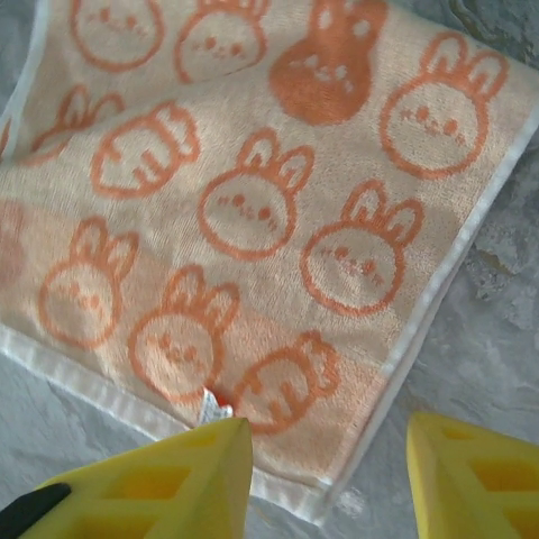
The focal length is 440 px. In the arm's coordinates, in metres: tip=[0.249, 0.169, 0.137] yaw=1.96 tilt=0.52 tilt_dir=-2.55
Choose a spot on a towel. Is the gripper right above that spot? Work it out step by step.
Towel: at (229, 197)
Going straight down, the gripper lands at: (357, 359)
Error right in the picture ≈ -0.064 m
Error up in the picture ≈ 0.082 m
Picture right, in the arm's axes = (cos(yaw), sin(yaw)) = (cos(1.96), sin(1.96)) = (-0.379, 0.925)
Picture up, in the arm's axes = (-sin(yaw), cos(yaw)) = (-0.925, -0.379)
Move = error right × picture right + error up × picture up = -0.064 × (-0.379, 0.925) + 0.082 × (-0.925, -0.379) = (-0.052, -0.090) m
New position = tip + move = (0.249, 0.169) + (-0.052, -0.090) = (0.197, 0.079) m
Length of the move = √((-0.052)² + (-0.090)²) = 0.104 m
Lined up (within 0.02 m)? 0.104 ≥ 0.02, so no
